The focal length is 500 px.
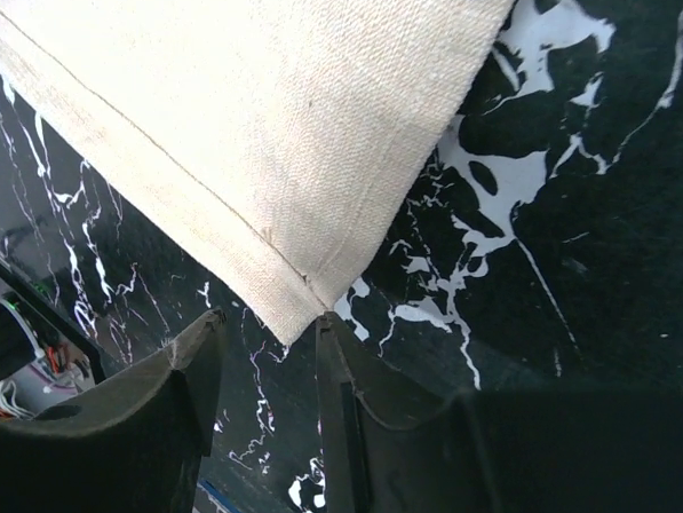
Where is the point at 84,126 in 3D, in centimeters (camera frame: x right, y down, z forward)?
(-11.0, -5.6, 20.2)

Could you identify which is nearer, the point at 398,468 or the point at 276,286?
the point at 398,468

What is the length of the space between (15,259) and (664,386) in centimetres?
43.2

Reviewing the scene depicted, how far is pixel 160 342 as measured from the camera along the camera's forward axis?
28.6 centimetres

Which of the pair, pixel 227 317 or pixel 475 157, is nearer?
pixel 475 157

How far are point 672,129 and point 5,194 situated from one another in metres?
0.38

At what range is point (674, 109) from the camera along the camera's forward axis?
0.329 feet

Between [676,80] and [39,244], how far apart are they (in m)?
0.36

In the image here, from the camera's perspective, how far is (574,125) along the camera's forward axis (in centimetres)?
11.1

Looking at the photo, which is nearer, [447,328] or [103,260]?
[447,328]

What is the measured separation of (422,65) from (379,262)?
6.3 centimetres

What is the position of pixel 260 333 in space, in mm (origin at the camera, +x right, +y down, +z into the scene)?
(-37, 35, 219)

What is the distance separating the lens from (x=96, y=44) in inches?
7.13

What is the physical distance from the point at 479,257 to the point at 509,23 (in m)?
0.06

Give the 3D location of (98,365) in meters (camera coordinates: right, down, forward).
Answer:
(-0.198, 0.089, 0.385)

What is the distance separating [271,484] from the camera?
0.943ft

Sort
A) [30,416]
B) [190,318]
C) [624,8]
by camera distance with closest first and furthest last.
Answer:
[624,8] < [190,318] < [30,416]

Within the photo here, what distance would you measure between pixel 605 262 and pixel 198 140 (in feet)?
0.43

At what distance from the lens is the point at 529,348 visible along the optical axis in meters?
0.14

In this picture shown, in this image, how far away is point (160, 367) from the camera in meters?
0.10

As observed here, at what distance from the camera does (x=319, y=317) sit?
15.0 centimetres

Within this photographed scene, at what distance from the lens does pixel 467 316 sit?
15.0cm

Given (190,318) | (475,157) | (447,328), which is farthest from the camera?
(190,318)
